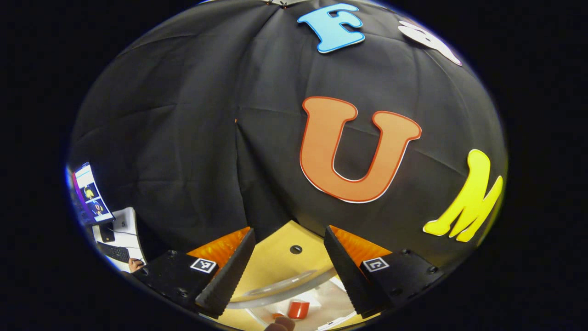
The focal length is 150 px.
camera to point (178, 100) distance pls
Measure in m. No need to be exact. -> ~0.35 metres
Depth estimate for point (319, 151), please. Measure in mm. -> ~400 millimetres
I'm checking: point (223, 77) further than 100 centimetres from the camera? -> nope
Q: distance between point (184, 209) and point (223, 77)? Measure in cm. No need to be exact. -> ~69 centimetres
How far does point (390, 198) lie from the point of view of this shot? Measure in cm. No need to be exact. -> ~30 centimetres
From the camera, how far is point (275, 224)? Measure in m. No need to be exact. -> ~0.70 metres
